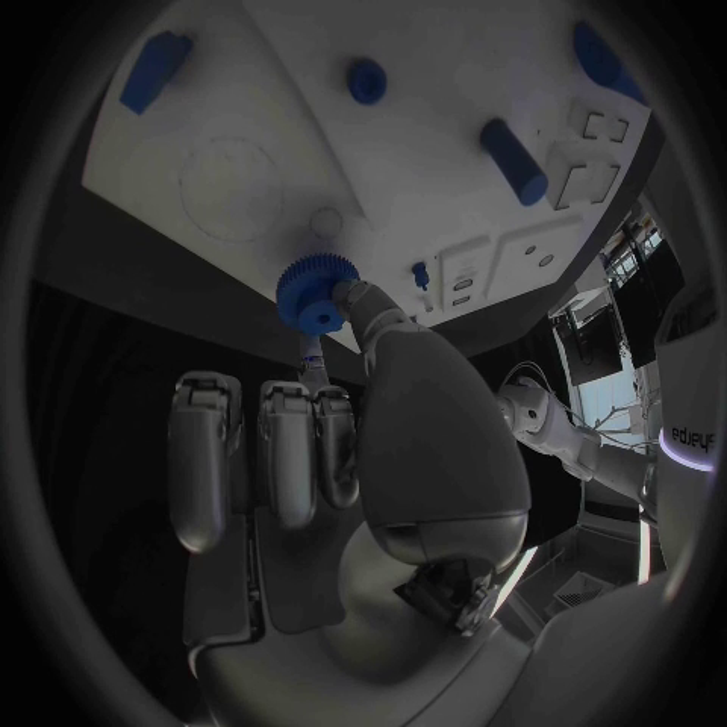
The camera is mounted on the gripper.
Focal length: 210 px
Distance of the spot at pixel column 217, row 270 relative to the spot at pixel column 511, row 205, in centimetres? About 24.7 centimetres
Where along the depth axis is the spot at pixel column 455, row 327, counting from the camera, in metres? About 0.360 metres
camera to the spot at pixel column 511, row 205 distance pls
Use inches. About 4.8 inches
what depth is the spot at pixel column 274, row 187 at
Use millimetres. About 93 millimetres
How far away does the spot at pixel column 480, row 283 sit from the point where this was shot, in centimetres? About 21.9 centimetres
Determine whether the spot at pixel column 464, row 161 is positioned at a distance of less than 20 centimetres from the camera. Yes
